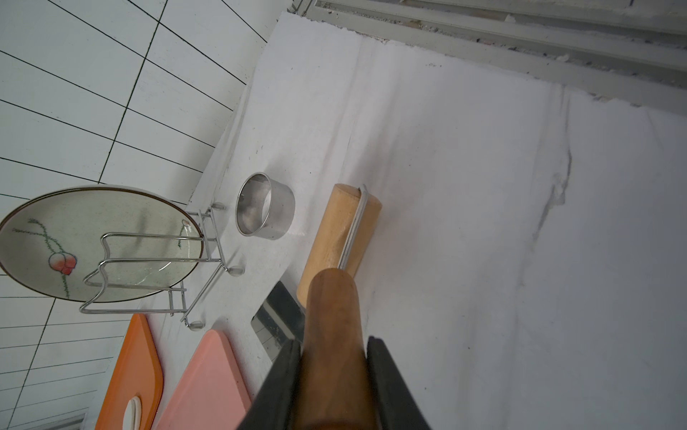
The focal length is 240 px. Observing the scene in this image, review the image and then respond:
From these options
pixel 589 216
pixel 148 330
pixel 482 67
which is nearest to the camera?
pixel 589 216

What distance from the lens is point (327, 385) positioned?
0.205ft

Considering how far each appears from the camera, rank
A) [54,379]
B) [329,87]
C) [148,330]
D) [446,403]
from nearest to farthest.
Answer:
[446,403]
[329,87]
[148,330]
[54,379]

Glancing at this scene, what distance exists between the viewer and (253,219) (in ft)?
1.028

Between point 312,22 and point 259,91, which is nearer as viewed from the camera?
point 312,22

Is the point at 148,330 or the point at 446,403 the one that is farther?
the point at 148,330

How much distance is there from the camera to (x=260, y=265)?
0.305 m

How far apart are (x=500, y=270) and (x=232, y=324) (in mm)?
311

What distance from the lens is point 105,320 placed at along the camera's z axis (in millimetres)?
559

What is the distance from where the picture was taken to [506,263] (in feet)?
0.487

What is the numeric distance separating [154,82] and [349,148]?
1.136ft

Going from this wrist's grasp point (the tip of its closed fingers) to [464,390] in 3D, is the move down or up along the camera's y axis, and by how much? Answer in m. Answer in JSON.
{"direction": "down", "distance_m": 0.049}

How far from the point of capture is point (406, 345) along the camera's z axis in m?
0.174

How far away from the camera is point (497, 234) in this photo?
6.10 inches

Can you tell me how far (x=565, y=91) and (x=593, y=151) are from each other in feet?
0.136

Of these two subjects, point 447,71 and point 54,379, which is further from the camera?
point 54,379

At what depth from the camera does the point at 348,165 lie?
24.8cm

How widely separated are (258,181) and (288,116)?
10.0 centimetres

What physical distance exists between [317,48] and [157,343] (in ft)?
1.832

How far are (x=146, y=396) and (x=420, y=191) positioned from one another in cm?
58.5

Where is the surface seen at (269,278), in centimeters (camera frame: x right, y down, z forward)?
(-8.1, 7.0, 28.9)

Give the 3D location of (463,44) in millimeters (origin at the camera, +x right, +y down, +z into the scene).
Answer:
(108, -136, 205)

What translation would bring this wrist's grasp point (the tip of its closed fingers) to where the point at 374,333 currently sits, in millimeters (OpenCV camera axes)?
(29, 37, 96)

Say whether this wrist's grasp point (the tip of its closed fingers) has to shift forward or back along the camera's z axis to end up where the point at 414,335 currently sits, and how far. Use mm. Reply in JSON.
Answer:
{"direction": "forward", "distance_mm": 77}

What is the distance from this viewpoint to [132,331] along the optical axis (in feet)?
1.768

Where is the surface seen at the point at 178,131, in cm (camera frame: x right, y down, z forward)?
(-28.1, -14.1, 42.9)

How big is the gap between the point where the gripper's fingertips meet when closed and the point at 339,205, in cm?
9.6
